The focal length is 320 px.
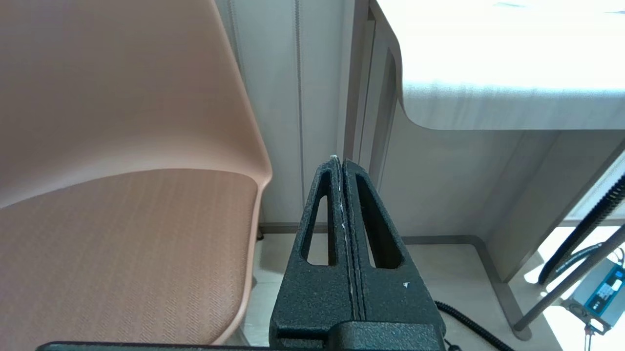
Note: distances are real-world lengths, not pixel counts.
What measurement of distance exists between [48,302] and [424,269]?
35.81 inches

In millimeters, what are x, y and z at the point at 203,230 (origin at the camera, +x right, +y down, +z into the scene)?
(-174, 79, 505)

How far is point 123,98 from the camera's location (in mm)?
521

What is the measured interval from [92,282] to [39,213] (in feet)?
0.653

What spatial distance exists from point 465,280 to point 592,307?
0.313 m

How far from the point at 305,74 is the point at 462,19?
1.379 feet

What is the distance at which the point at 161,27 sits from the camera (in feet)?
1.484

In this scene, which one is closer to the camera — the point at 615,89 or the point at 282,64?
the point at 615,89

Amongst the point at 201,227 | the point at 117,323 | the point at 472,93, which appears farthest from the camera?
the point at 201,227

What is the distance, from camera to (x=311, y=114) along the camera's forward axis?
2.431ft

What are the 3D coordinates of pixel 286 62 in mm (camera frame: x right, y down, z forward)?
(-52, -243, 642)

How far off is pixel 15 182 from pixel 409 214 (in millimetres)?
913

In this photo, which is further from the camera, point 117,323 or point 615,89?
point 117,323

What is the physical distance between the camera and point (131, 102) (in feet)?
1.730

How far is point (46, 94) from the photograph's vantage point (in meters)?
0.492

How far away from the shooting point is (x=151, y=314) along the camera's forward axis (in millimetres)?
418

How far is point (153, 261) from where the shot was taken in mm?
474

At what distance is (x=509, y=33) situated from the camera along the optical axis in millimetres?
265

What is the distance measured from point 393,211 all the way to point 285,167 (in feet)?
1.140

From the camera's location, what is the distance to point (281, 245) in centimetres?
105.2

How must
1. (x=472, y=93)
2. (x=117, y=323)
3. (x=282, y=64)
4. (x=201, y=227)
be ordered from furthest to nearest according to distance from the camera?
(x=282, y=64) → (x=201, y=227) → (x=117, y=323) → (x=472, y=93)

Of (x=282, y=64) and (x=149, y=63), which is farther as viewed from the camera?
(x=282, y=64)

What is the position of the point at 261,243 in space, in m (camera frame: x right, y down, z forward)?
(-0.171, 0.211, 1.056)
